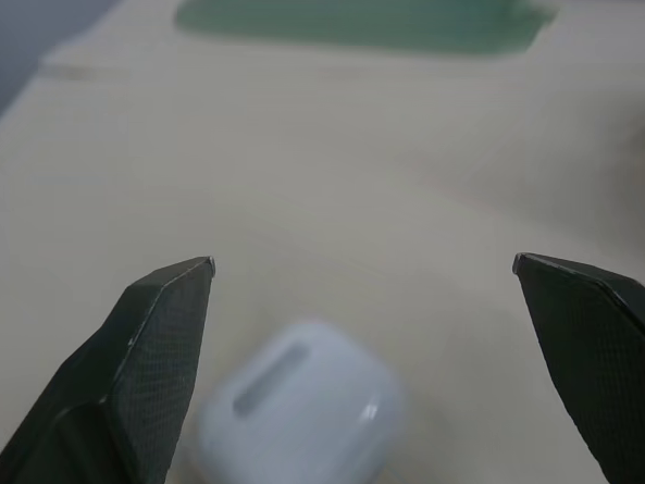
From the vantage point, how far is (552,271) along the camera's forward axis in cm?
8.7

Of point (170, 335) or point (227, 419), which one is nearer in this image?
point (170, 335)

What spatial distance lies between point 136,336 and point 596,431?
77 millimetres

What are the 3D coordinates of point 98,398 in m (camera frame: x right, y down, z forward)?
(-0.029, 0.020, 0.055)

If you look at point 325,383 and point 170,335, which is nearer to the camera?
point 170,335

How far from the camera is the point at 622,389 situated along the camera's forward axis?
67mm

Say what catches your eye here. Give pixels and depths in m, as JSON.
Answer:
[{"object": "small white case", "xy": [300, 410], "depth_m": 0.106}]

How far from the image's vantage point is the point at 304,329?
0.121m

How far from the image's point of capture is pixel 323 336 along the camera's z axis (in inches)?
4.71

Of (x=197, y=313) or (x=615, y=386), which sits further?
(x=197, y=313)

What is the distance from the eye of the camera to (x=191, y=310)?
0.283 ft

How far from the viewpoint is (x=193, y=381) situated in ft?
0.282

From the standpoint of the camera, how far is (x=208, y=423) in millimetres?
105

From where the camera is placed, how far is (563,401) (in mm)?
83

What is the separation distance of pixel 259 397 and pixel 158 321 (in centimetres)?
4.8

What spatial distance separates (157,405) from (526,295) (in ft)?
0.262

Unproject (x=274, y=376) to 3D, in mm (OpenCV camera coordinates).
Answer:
(-12, 35, 111)

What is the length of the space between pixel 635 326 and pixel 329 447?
67mm
